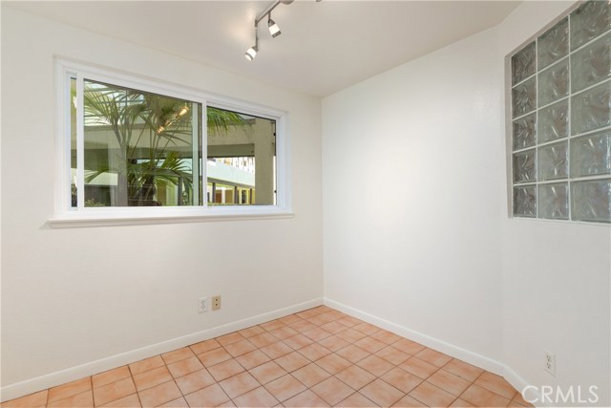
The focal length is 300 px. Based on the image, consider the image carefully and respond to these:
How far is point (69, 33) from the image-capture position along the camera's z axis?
6.43 ft

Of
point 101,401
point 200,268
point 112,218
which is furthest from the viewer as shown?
point 200,268

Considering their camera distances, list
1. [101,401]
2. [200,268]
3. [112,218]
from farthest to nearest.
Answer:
1. [200,268]
2. [112,218]
3. [101,401]

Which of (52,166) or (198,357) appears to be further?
(198,357)

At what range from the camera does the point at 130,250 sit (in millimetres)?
2188

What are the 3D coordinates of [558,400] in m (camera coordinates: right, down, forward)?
(1.29, 1.00, 1.52)

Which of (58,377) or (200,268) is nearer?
(58,377)

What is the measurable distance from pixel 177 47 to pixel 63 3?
0.67 metres

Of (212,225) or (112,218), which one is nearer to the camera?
(112,218)

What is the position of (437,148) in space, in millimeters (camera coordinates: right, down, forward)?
(1033, -433, 2332)

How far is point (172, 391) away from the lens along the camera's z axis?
1854 mm

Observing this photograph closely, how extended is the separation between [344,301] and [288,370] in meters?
1.21

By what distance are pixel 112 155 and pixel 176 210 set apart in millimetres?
613

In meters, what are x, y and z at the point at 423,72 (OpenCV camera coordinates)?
(0.96, -1.07, 2.43)

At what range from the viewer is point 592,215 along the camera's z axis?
1.39 m

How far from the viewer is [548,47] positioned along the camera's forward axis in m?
1.65

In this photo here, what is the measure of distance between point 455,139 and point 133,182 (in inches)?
97.8

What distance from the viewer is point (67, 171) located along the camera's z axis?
6.59ft

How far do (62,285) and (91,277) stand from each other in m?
0.15

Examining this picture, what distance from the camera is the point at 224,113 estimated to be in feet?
9.31

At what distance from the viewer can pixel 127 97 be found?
2305 mm

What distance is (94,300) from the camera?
2.04 m

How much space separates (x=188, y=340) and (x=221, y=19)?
7.87 ft
